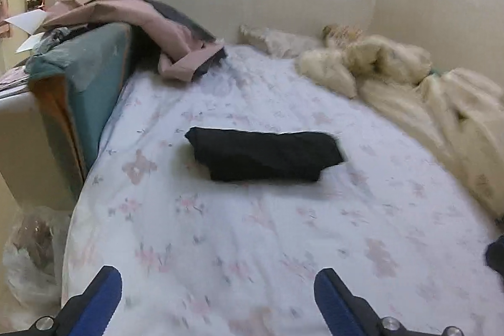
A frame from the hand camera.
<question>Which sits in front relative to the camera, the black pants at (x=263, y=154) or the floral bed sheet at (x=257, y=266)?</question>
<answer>I'd say the floral bed sheet.</answer>
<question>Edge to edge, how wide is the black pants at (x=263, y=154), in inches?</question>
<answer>Somewhere near 3.6 in.</answer>
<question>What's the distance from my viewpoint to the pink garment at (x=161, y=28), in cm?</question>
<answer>The camera is 67.4 cm from the pink garment at (x=161, y=28).</answer>
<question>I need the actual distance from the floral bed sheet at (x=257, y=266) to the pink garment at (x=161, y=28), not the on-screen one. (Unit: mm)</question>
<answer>roughly 763 mm</answer>
